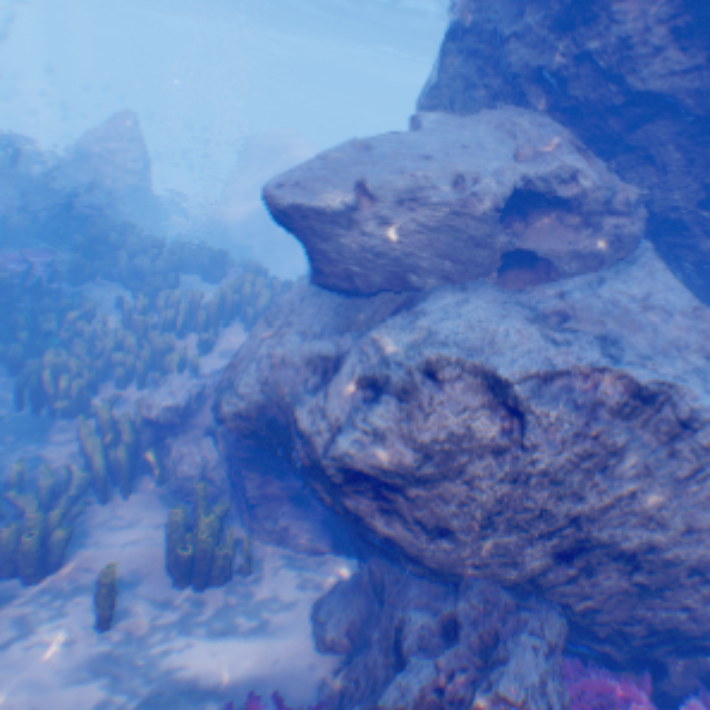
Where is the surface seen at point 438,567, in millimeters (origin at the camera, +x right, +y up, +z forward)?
(737, -1659, 6633)

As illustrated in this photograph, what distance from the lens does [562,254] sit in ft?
27.0

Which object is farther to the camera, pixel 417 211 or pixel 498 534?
pixel 417 211

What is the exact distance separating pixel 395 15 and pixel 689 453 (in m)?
35.6

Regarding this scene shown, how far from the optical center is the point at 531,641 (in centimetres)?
583

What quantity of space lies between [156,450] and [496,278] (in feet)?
15.5

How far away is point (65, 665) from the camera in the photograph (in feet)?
24.4

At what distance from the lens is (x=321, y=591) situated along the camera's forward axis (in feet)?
27.7

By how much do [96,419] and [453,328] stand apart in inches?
223

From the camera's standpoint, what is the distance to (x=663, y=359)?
665 centimetres

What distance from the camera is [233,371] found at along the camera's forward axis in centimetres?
803

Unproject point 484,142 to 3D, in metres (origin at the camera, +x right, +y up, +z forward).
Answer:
(1.44, 2.40, 8.25)

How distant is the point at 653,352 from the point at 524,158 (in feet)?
8.84

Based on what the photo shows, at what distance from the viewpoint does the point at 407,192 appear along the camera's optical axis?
25.8 ft

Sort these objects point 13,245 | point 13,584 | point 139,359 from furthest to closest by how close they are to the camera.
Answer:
point 13,245
point 139,359
point 13,584

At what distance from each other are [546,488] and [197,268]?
39.4ft

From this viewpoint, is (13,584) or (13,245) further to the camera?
(13,245)

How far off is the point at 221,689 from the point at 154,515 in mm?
2863

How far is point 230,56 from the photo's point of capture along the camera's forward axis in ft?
234

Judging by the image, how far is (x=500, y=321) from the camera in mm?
6410

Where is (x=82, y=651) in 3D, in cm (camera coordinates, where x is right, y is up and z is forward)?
(-214, -234, 761)

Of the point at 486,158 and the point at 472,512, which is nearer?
the point at 472,512

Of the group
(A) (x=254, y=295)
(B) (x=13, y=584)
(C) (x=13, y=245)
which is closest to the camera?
(B) (x=13, y=584)
